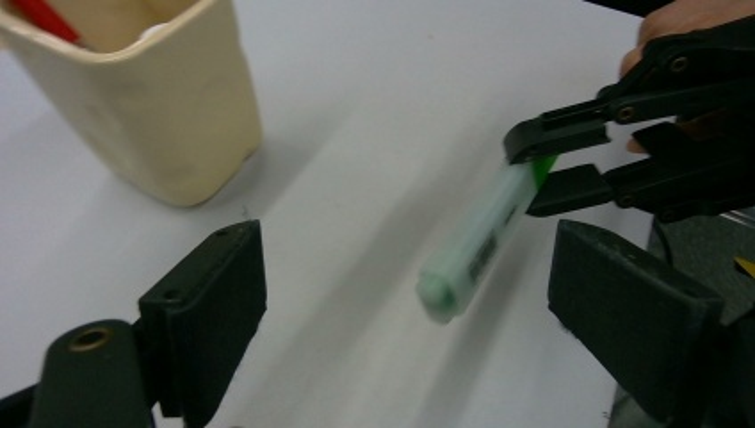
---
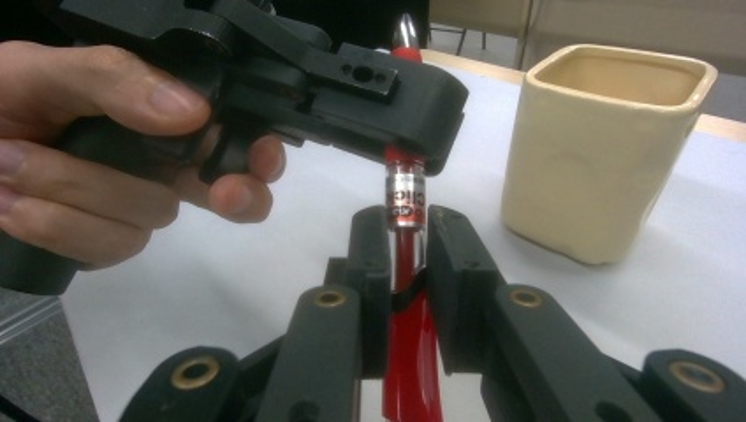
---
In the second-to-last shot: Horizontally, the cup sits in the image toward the left.
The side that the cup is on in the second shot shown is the right.
